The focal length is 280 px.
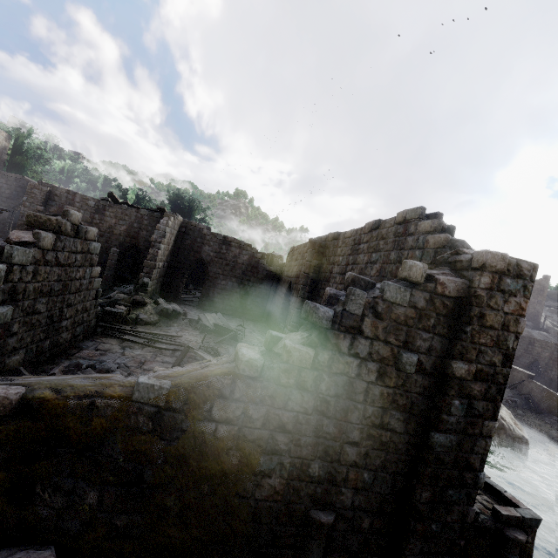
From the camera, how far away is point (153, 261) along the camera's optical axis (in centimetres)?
1805

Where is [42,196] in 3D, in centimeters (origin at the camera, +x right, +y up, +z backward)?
(-1755, 611, -2069)

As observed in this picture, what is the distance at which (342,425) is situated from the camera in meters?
5.34

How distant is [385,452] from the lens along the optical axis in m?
5.53

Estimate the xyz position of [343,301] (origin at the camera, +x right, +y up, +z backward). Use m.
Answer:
(1.24, -0.43, -5.41)

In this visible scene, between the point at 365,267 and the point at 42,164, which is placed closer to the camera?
the point at 365,267

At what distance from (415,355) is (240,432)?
3.62 meters

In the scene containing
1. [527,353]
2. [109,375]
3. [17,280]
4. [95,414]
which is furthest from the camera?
[527,353]

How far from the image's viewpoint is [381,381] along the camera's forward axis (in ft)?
17.8

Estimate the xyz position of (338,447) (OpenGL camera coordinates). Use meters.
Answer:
(1.14, -3.23, -5.35)

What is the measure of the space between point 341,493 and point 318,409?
1.78 m

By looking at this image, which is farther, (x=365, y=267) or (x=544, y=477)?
(x=544, y=477)

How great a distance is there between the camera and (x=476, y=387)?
18.0 feet

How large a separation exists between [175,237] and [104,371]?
1664 centimetres

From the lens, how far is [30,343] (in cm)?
698

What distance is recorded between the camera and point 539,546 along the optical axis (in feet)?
44.1

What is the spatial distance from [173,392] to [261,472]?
2.20m

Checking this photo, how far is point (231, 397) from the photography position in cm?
489

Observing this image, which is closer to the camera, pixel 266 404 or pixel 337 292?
pixel 266 404

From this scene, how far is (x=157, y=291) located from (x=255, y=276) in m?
7.98

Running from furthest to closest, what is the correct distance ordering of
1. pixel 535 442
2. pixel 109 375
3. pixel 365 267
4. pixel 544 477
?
1. pixel 535 442
2. pixel 544 477
3. pixel 365 267
4. pixel 109 375

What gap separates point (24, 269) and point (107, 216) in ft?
60.9

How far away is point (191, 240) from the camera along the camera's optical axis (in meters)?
23.4
